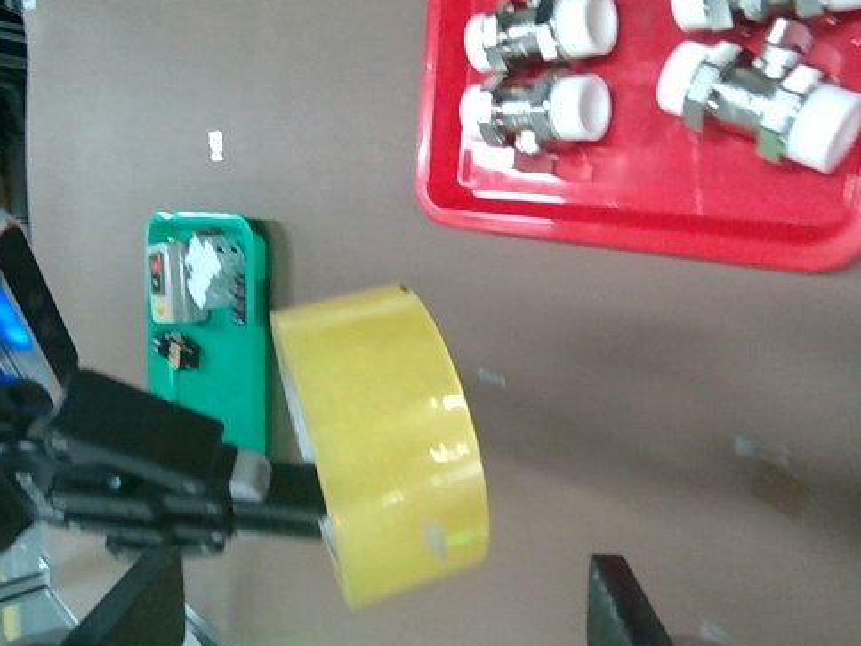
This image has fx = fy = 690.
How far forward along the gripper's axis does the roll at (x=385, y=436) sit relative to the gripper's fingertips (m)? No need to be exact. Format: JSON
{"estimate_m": 0.11}

